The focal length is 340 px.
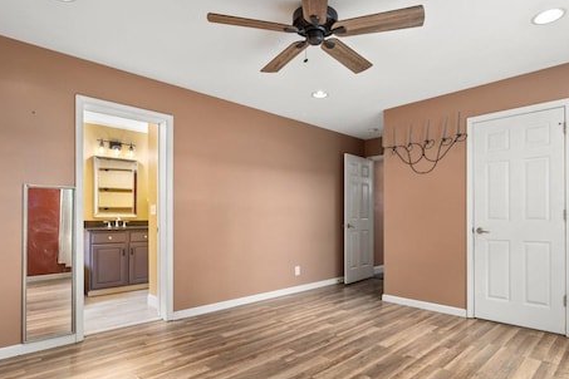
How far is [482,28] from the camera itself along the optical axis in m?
2.64

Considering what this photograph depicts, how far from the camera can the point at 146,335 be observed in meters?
3.21

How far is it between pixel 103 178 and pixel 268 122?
297cm

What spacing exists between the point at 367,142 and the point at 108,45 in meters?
4.57

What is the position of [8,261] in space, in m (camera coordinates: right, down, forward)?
(-2.26, 0.61, 2.81)

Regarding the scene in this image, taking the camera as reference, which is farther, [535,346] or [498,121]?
[498,121]

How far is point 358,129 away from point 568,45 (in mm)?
3105

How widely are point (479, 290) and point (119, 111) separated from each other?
427 centimetres

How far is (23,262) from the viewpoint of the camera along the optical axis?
287 centimetres

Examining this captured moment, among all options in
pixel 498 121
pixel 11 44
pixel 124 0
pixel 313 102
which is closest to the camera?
pixel 124 0

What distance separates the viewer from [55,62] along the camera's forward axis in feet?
10.4

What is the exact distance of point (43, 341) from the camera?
114 inches

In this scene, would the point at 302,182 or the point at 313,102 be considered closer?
the point at 313,102

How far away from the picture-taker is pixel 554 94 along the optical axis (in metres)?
3.23

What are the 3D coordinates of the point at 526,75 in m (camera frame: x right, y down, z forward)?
(2.48, -1.14, 3.42)

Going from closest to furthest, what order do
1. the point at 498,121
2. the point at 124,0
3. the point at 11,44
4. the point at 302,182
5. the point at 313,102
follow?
the point at 124,0 → the point at 11,44 → the point at 498,121 → the point at 313,102 → the point at 302,182

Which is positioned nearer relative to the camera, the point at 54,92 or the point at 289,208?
the point at 54,92

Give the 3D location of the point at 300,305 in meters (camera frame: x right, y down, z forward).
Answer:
(0.22, 1.51, 4.21)

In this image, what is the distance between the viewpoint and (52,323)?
9.81 feet

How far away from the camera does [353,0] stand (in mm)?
2355

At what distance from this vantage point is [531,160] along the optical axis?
3315mm

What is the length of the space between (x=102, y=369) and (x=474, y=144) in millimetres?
4166

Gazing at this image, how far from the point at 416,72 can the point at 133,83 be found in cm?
288
